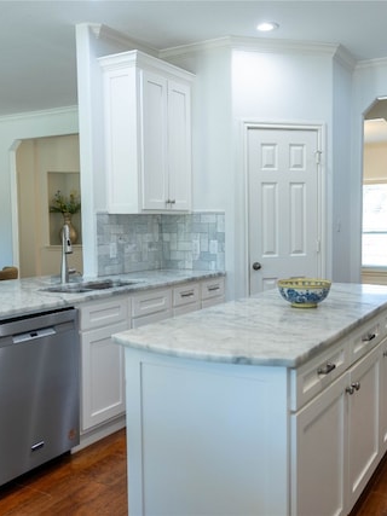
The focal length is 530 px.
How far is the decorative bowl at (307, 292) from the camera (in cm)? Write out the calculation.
Opposite edges: (277, 286), (331, 286)
True size ~ 23.6 cm
Size in the image = 331 - 277 = 54 px
Depth = focal length * true size / size in the image = 530 * 23.6 / 54 = 231.6 cm
